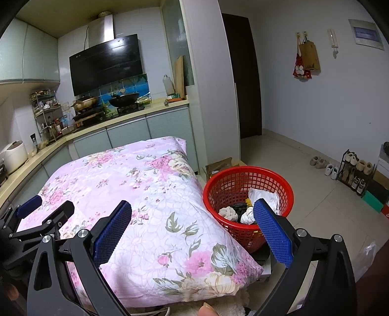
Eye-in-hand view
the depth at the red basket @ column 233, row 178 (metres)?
0.403
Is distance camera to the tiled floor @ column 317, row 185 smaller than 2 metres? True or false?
true
